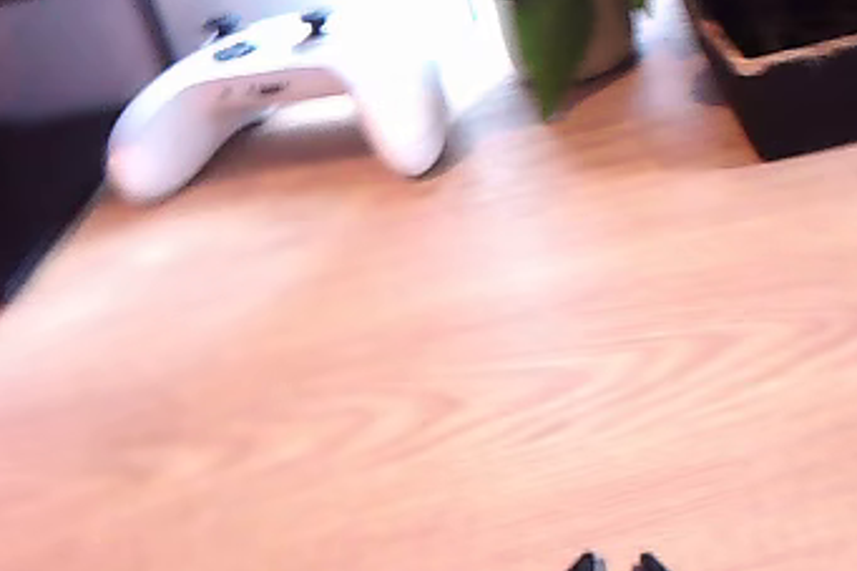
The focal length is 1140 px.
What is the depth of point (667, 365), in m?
0.348
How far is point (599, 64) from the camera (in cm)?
51.9
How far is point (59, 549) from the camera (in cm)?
33.6
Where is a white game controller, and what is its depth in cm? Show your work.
Pixel: (272, 64)
Opposite edges: (119, 117), (439, 86)
Span in pixels = sqrt((439 - 119)^2 + (117 - 86)^2) = 321 px
True span ≈ 14.6 cm
Depth = focal length * true span / span in pixels = 1140 * 14.6 / 321 = 51.9 cm
